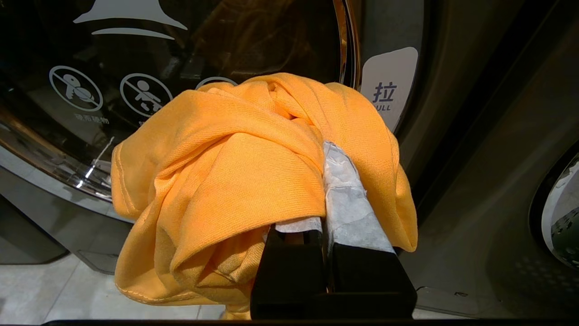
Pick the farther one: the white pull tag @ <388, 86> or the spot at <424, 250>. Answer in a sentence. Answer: Comparing the spot at <424, 250> and the white pull tag @ <388, 86>, the more distant object is the spot at <424, 250>.
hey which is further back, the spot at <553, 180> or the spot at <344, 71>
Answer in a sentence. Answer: Between the spot at <553, 180> and the spot at <344, 71>, the object deeper in the scene is the spot at <553, 180>.
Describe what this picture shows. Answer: A black gripper with pale wrapping on its jaws holds a bunched-up orange cloth in front of a machine with a round, dark door.
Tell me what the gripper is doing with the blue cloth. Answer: The cloth is orange, not blue, and the gripper is holding it.
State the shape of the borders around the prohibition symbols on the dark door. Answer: Circular, with a diagonal slash
